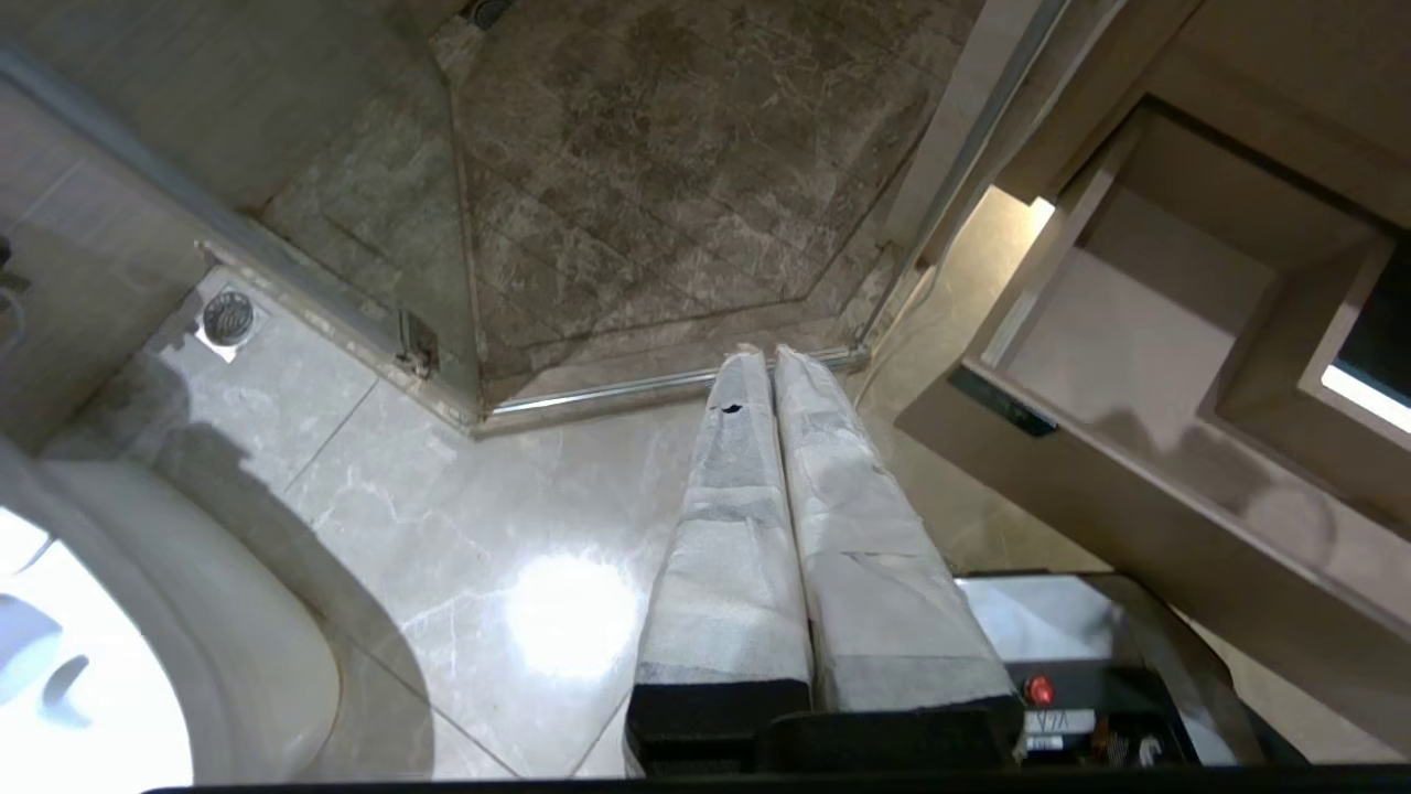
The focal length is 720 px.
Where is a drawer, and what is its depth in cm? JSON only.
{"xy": [1187, 323], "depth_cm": 76.5}
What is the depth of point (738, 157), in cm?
110.1
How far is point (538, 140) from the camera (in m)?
1.112
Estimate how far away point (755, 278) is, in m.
1.052
